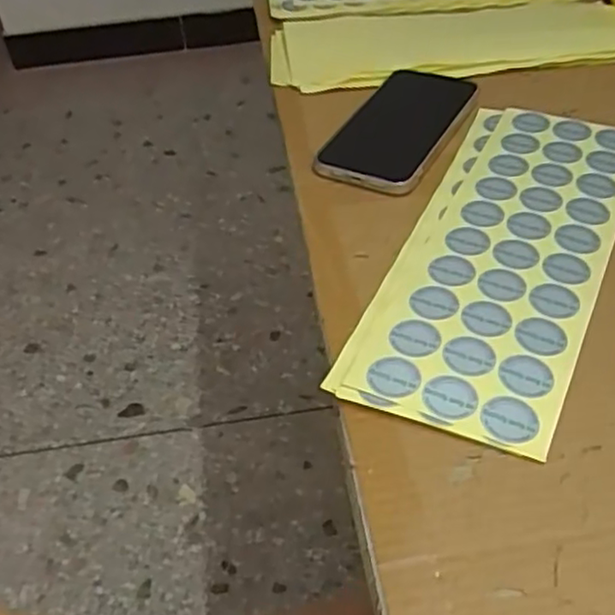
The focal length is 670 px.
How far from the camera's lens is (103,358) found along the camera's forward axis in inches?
52.32

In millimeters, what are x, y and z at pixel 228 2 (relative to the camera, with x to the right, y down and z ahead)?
(-233, -896, 2006)

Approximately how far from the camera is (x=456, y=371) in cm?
33.1

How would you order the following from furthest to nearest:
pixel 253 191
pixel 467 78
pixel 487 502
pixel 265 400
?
pixel 253 191, pixel 265 400, pixel 467 78, pixel 487 502

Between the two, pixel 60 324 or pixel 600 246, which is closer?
pixel 600 246

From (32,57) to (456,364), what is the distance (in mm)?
2244

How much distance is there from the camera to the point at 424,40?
0.565 meters

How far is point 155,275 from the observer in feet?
4.833

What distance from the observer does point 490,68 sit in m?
0.546

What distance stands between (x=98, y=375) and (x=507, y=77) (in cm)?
100.0

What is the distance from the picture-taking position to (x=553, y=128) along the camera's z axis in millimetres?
480

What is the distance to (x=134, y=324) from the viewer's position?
1.371 metres

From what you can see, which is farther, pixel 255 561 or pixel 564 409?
pixel 255 561

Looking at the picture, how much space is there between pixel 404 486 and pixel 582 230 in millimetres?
204

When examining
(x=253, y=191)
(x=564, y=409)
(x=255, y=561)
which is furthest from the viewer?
(x=253, y=191)

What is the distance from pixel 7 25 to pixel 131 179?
89.9 cm

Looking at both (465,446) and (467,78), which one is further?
(467,78)

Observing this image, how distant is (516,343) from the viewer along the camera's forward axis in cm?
34.0

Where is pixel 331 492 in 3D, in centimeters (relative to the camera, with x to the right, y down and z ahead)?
(4.1, 30.9, 110.6)

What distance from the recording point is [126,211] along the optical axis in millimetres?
1614

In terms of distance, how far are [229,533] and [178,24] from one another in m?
1.743

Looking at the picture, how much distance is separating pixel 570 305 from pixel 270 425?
2.919ft

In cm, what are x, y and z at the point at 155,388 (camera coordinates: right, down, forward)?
(-28.7, 15.3, 126.3)
